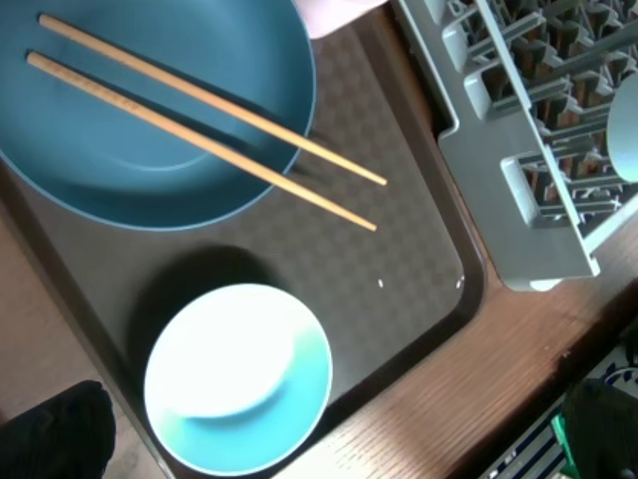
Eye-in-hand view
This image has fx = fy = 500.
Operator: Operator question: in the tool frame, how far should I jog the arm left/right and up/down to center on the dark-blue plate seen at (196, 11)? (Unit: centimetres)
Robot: The gripper should go 9.9 cm left and 5.8 cm up.
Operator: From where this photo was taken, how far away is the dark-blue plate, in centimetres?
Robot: 34.7 cm, roughly.
